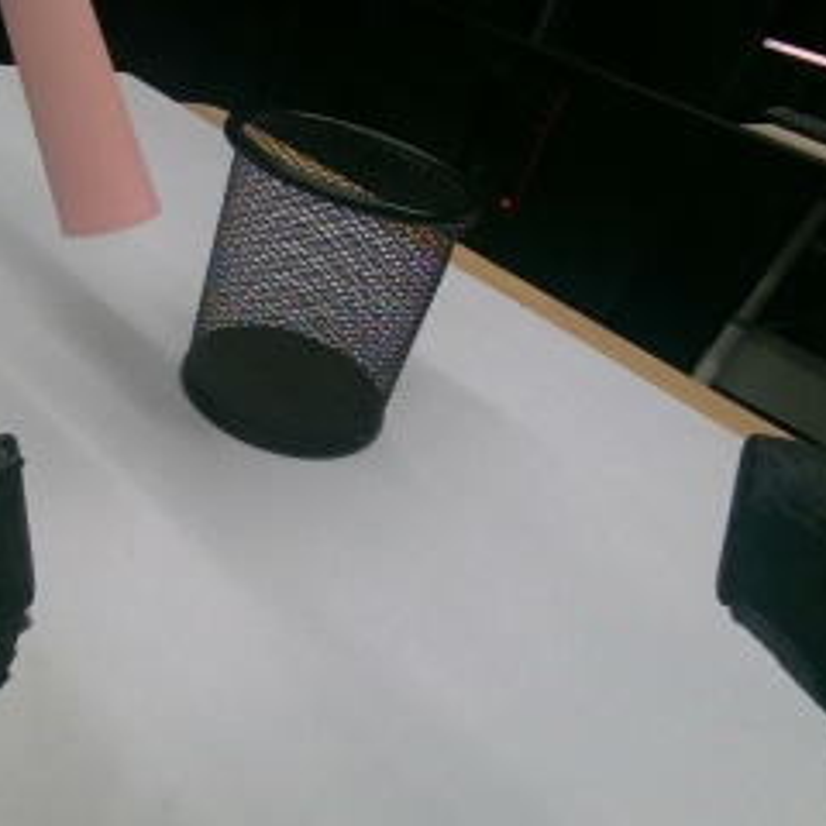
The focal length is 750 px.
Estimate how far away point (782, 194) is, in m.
1.421
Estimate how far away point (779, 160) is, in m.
0.970
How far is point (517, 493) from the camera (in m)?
0.293
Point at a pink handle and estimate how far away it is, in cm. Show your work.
Position in the image: (101, 191)
Edges: (32, 123), (121, 97)
Apparent size = sqrt((121 - 32)^2 + (123 - 97)^2) = 93 px
Physical size: about 2.7 cm
Distance = focal length * physical size / apparent size = 750 * 2.7 / 93 = 21.8 cm
